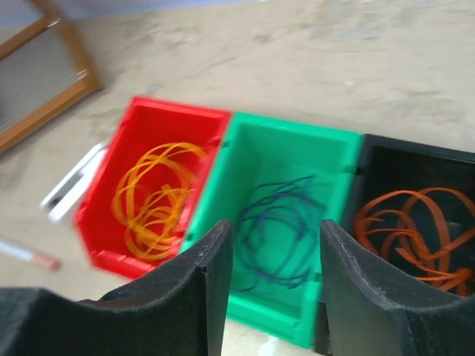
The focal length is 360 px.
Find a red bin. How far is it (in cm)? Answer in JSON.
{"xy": [163, 113], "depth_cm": 36.0}
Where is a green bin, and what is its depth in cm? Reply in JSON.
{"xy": [286, 142], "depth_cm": 33.5}
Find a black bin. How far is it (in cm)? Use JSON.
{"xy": [433, 154], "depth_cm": 27.7}
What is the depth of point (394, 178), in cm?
33.4
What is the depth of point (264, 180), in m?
0.385
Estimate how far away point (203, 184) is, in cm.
31.6
